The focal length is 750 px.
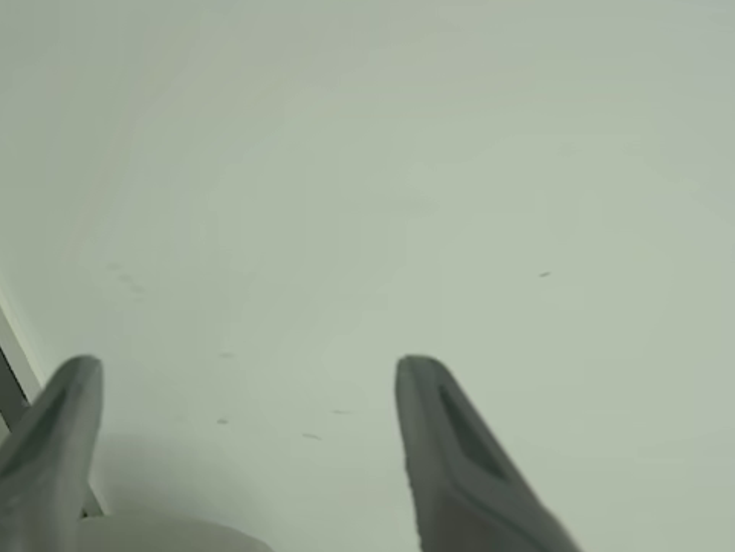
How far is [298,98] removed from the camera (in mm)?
604

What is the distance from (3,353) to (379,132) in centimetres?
42.4

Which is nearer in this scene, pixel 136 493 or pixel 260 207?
pixel 260 207

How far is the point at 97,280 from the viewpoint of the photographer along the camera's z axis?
2.185ft

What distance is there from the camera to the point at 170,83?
59.0 cm

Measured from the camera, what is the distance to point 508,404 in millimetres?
760

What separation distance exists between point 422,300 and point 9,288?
15.37 inches

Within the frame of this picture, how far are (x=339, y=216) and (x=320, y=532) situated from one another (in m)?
0.40

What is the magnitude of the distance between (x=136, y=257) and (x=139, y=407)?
176mm

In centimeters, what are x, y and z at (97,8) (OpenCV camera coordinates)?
(-20.5, -20.5, 55.9)

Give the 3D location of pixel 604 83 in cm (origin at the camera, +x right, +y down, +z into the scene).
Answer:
(17.9, -14.6, 61.8)

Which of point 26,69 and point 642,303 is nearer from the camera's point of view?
point 26,69

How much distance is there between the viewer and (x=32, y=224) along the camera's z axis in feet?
2.09

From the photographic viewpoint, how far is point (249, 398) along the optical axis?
740mm

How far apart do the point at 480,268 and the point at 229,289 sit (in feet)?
0.74

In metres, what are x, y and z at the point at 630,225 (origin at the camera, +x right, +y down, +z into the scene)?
(0.221, -0.041, 0.677)

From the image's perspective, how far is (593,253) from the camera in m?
0.69

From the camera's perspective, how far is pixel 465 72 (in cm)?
60.5

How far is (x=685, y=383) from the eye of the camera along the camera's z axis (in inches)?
30.01

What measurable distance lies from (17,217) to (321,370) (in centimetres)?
32.2

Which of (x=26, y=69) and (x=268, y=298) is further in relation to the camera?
(x=268, y=298)
